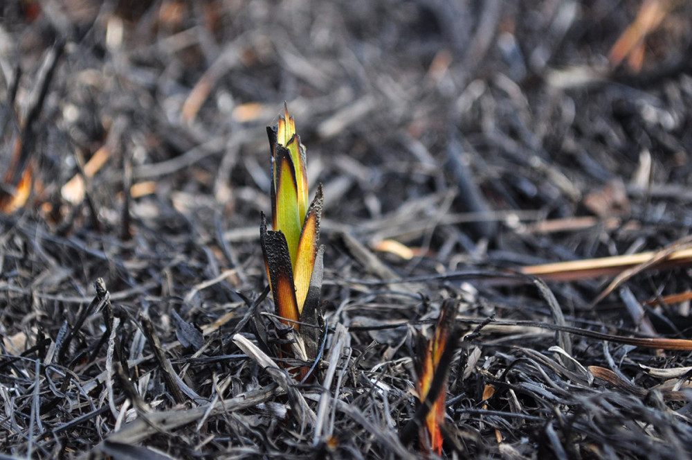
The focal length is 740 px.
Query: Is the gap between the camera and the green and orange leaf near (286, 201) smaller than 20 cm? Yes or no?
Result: no
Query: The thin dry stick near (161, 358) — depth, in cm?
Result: 28.5 cm
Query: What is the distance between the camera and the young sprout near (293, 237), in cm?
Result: 28.4 cm
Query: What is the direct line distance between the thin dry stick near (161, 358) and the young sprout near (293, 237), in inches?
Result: 2.7 in
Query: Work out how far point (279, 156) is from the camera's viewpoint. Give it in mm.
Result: 277 mm
